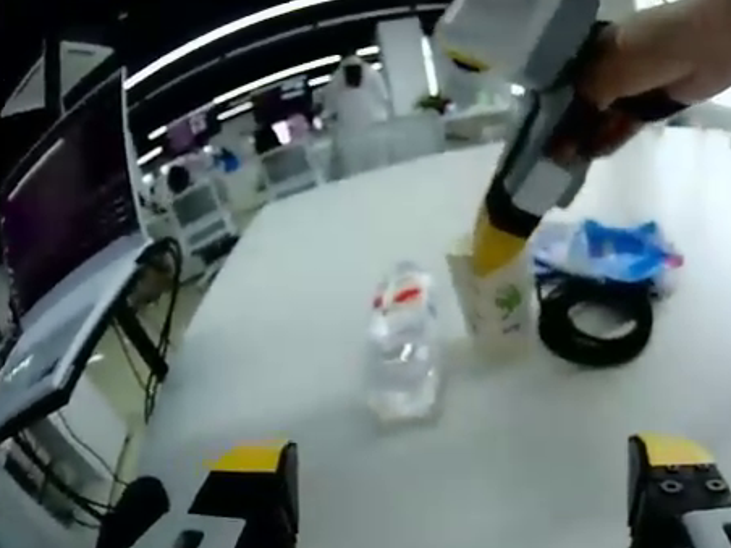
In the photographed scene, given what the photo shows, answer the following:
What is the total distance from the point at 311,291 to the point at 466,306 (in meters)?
0.256

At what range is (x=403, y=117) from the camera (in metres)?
1.400

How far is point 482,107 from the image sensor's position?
3169 mm

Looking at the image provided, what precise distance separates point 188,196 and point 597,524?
2971 millimetres

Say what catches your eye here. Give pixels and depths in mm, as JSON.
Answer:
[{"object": "plastic bottle", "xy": [405, 353], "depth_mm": 248}, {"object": "white desk", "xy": [710, 387], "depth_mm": 139}]

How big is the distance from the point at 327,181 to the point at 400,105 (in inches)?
128.55

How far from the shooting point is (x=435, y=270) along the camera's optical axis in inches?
15.84

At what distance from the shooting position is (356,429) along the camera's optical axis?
0.234 metres

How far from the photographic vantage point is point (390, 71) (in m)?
4.956

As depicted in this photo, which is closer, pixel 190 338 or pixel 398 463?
pixel 398 463

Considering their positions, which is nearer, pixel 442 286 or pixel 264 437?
pixel 264 437

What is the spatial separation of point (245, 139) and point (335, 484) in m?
5.720

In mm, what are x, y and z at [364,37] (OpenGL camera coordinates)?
(-289, 4033, -4937)

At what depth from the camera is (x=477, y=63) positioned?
0.141m

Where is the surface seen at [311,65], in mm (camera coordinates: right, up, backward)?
(-1105, 3414, -4936)

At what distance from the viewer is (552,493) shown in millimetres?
141

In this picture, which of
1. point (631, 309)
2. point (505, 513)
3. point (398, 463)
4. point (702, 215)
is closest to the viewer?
point (505, 513)

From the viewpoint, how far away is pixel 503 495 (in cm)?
15.3
